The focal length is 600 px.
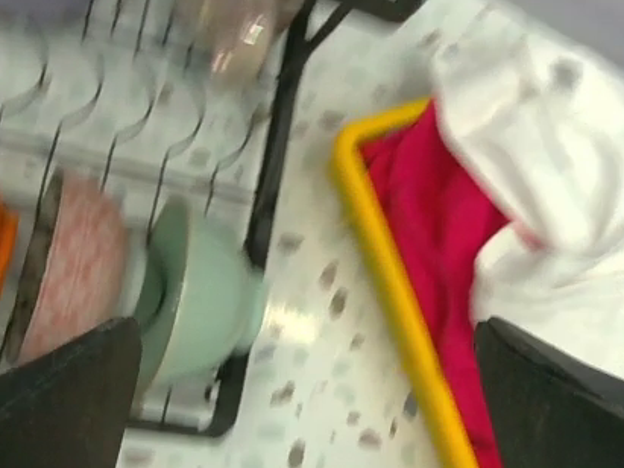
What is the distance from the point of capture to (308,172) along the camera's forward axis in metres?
0.479

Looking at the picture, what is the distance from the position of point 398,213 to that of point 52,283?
0.771 feet

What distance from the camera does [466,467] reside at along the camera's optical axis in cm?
42.1

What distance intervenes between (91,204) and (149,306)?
70 mm

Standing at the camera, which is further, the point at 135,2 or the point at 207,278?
the point at 135,2

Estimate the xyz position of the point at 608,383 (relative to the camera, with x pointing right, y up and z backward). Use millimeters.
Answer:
(49, -25, -97)

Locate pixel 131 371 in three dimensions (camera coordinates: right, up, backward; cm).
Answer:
(-4.3, -3.3, -14.2)

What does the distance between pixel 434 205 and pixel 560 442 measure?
1.165 feet

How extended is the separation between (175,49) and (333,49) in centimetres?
13.2

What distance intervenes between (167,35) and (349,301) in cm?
24.5

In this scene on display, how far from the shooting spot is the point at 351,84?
1.653 ft

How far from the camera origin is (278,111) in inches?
17.61

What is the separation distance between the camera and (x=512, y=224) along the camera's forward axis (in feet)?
1.429

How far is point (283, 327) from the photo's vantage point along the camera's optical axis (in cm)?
45.4

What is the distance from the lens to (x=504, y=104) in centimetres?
47.5

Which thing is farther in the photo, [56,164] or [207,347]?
[56,164]

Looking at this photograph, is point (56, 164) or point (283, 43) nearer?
point (56, 164)

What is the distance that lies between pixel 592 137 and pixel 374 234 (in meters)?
0.190

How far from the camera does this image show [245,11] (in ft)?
1.222

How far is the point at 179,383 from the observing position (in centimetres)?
42.0

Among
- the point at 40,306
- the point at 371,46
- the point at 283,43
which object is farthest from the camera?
the point at 371,46

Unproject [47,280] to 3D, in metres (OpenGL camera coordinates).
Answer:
(-0.128, -0.022, -0.287)

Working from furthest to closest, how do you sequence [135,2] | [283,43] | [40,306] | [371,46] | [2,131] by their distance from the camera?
1. [371,46]
2. [283,43]
3. [135,2]
4. [2,131]
5. [40,306]
